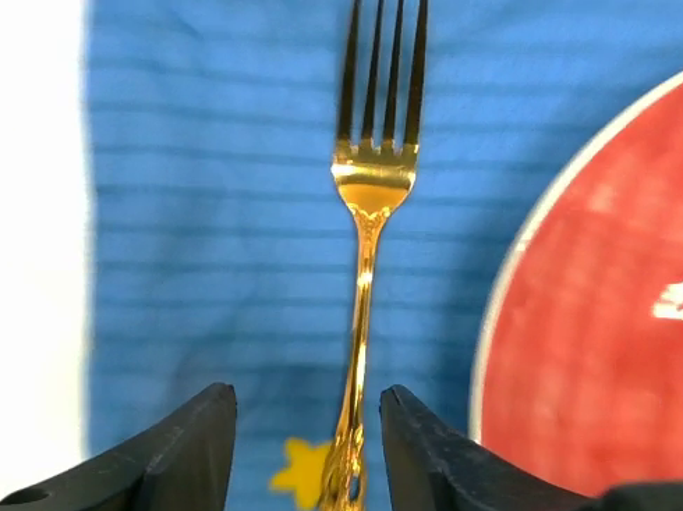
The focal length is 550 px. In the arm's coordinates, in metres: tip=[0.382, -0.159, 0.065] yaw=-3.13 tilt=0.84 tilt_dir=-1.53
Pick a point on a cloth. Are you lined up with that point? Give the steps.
Cloth: at (227, 234)
Where the gripper would land if lowered straight down: (314, 380)
Gap right in the image ≈ -0.026 m
Gap up in the image ≈ 0.047 m
Image right, in the arm's axes = (cos(yaw), sin(yaw)) = (cos(-3.13), sin(-3.13)) = (-1.000, -0.012)
Image up, in the arm's axes = (-sin(yaw), cos(yaw)) = (0.012, -1.000)
Move = gap right × image right + gap up × image up = -0.026 × (-1.000, -0.012) + 0.047 × (0.012, -1.000) = (0.027, -0.047) m
New position = tip + move = (0.382, -0.159) + (0.027, -0.047) = (0.409, -0.206) m
Length of the move = √(0.027² + (-0.047)²) = 0.054 m
Lined up (within 0.02 m)? 0.054 ≥ 0.02, so no
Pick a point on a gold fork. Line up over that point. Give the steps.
Gold fork: at (372, 174)
Where the gripper would land if lowered straight down: (314, 380)
Gap right in the image ≈ 0.020 m
Gap up in the image ≈ 0.065 m
Image right, in the arm's axes = (cos(yaw), sin(yaw)) = (cos(-3.13), sin(-3.13)) = (-1.000, -0.012)
Image up, in the arm's axes = (-sin(yaw), cos(yaw)) = (0.012, -1.000)
Move = gap right × image right + gap up × image up = 0.020 × (-1.000, -0.012) + 0.065 × (0.012, -1.000) = (-0.019, -0.065) m
New position = tip + move = (0.382, -0.159) + (-0.019, -0.065) = (0.363, -0.224) m
Length of the move = √((-0.019)² + (-0.065)²) = 0.068 m
Lined up already (within 0.02 m)? 0.068 ≥ 0.02, so no
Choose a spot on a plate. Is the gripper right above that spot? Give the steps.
Plate: at (623, 364)
Where the gripper would land if lowered straight down: (314, 380)
Gap right in the image ≈ 0.097 m
Gap up in the image ≈ 0.005 m
Image right, in the arm's axes = (cos(yaw), sin(yaw)) = (cos(-3.13), sin(-3.13)) = (-1.000, -0.012)
Image up, in the arm's axes = (-sin(yaw), cos(yaw)) = (0.012, -1.000)
Move = gap right × image right + gap up × image up = 0.097 × (-1.000, -0.012) + 0.005 × (0.012, -1.000) = (-0.097, -0.006) m
New position = tip + move = (0.382, -0.159) + (-0.097, -0.006) = (0.285, -0.165) m
Length of the move = √((-0.097)² + (-0.006)²) = 0.097 m
Lined up (within 0.02 m)? 0.097 ≥ 0.02, so no
